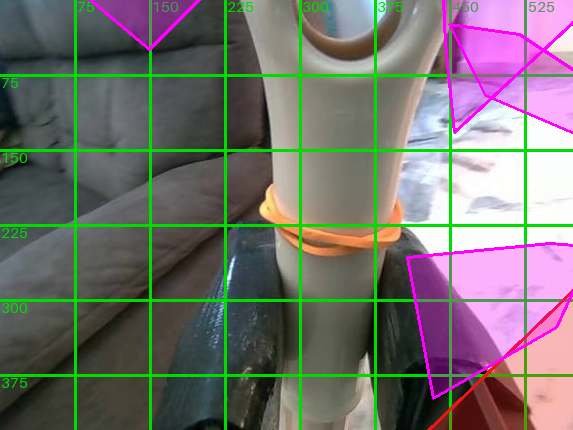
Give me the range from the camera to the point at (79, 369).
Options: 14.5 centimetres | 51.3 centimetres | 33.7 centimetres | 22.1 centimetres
51.3 centimetres
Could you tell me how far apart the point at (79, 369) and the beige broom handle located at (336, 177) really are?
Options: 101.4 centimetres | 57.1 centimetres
57.1 centimetres
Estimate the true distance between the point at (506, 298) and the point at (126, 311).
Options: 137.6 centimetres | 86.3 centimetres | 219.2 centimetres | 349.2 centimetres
86.3 centimetres
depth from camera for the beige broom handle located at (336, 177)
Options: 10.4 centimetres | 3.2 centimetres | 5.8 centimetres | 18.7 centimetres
5.8 centimetres
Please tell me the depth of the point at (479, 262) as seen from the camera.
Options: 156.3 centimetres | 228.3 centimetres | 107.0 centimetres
107.0 centimetres
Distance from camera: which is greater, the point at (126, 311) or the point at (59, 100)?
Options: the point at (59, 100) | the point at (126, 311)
the point at (59, 100)
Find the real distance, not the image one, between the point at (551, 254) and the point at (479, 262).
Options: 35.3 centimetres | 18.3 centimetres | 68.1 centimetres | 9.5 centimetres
18.3 centimetres
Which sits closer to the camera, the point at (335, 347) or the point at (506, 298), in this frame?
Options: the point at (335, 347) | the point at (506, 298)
the point at (335, 347)
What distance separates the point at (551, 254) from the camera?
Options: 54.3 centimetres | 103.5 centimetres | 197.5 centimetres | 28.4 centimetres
103.5 centimetres
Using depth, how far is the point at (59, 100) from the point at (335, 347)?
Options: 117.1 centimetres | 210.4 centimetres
117.1 centimetres
